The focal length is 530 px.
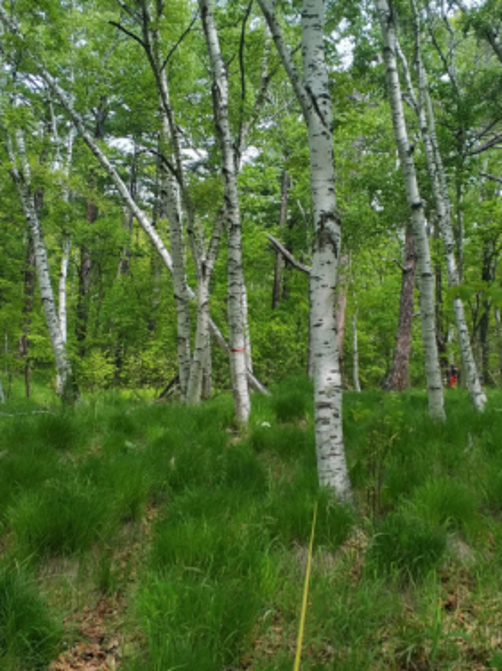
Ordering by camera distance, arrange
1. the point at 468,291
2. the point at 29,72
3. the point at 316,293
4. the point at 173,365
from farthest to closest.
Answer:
the point at 173,365, the point at 29,72, the point at 316,293, the point at 468,291

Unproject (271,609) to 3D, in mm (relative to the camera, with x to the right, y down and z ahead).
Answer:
(103, 1315, 2547)

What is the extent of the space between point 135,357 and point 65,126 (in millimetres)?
7728

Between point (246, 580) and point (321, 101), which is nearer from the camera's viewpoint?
point (246, 580)

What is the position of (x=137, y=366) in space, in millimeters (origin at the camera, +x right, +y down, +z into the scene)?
(-2887, 809, 13836)

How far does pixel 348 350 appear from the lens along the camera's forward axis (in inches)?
840

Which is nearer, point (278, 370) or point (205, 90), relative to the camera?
point (205, 90)

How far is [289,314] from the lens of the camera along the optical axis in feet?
54.6

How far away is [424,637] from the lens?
2.25 metres

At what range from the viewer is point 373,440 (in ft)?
13.3

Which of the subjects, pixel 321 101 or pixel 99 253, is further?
pixel 99 253

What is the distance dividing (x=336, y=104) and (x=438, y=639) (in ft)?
24.1

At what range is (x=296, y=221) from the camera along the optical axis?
1673 centimetres

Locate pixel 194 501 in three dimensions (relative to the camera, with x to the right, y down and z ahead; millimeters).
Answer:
(-376, 1125, 3627)

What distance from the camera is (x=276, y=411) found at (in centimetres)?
679

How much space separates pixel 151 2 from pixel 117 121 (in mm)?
9401

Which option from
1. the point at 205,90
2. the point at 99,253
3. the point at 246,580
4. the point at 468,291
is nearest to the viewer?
the point at 468,291

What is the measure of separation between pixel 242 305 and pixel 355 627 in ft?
16.3

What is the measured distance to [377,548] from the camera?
2.90m

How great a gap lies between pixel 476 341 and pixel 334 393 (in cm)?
1517

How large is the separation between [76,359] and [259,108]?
8.50 meters

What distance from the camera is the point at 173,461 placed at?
4880 millimetres

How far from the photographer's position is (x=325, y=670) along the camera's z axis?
192 centimetres
